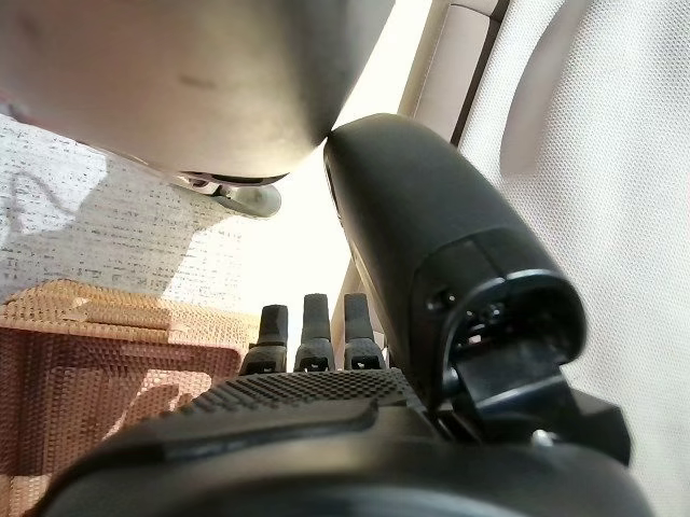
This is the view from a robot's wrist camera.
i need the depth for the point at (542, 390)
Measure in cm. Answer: 5.1
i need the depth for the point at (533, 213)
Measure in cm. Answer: 35.0
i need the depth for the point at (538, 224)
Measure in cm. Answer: 34.4
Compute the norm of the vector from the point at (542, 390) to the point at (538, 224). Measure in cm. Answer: 34.5
